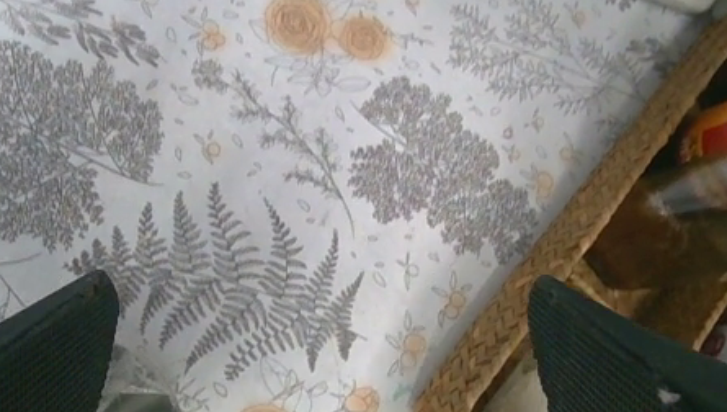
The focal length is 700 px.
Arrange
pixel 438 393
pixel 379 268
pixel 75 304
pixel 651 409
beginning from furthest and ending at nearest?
pixel 379 268, pixel 438 393, pixel 75 304, pixel 651 409

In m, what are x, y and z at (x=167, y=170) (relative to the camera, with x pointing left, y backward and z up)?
(0.107, -0.378, 0.019)

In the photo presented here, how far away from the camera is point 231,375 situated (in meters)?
0.367

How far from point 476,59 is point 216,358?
0.783 feet

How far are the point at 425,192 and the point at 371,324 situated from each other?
84mm

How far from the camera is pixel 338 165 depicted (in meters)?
0.405

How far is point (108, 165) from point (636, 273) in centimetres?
30.2

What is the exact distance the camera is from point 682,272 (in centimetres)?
38.7

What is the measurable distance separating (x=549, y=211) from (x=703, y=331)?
0.355 feet

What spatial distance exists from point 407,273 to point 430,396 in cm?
7.0

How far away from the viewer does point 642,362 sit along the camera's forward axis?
10.0 cm

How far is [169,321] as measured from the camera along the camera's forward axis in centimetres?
36.4

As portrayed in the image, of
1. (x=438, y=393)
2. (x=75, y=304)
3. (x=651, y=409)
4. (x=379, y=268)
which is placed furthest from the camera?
(x=379, y=268)

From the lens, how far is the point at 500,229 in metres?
0.425

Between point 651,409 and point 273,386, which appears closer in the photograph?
point 651,409

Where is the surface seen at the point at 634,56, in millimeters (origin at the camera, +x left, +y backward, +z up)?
(-181, -476, 100)

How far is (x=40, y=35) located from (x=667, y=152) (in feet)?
1.199

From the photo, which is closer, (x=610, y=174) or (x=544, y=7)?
(x=610, y=174)

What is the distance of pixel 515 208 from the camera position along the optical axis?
0.430 metres

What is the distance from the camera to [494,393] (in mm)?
378

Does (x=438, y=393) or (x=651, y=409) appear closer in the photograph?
(x=651, y=409)

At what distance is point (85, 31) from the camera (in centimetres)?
37.9

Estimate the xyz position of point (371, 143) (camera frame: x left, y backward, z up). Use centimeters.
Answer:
(-0.4, -41.3, 3.7)
